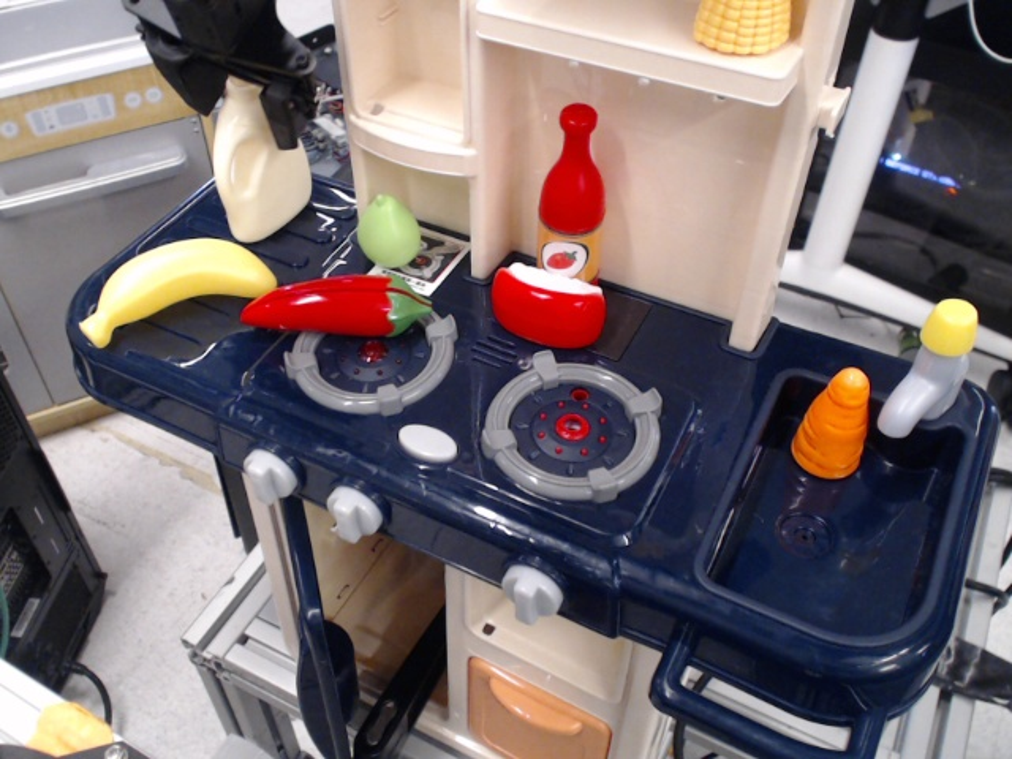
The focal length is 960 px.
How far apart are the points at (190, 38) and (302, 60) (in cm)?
5.3
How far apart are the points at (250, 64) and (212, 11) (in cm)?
3.1
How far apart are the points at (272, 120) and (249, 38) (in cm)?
4.1
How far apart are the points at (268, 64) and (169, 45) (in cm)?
6.2
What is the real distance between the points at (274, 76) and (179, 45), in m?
0.06
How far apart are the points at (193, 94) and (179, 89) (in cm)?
0.8
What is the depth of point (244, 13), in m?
0.43
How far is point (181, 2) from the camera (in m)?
0.40
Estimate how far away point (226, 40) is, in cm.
43.1
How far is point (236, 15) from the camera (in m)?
0.43
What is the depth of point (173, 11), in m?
0.42
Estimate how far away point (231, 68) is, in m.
0.46
